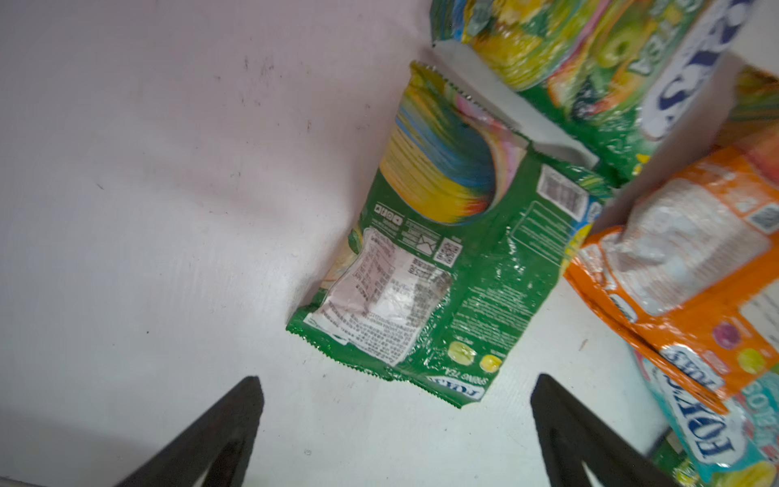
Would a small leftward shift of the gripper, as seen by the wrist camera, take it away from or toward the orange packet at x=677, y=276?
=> away from
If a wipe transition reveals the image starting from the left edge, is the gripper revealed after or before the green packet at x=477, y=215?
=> before
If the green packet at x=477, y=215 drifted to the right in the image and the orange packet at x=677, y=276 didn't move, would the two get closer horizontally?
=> yes
